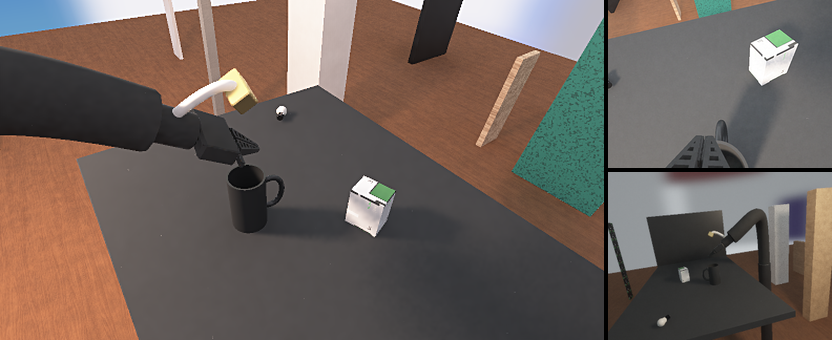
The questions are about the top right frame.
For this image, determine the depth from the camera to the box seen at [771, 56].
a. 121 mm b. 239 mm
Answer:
b. 239 mm
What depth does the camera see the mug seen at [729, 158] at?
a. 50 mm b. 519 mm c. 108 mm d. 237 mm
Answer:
d. 237 mm
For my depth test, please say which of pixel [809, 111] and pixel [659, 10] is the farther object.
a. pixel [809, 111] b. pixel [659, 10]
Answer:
b. pixel [659, 10]
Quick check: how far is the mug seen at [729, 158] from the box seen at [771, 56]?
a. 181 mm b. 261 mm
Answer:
a. 181 mm
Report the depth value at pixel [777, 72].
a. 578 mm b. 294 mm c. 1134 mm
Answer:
b. 294 mm
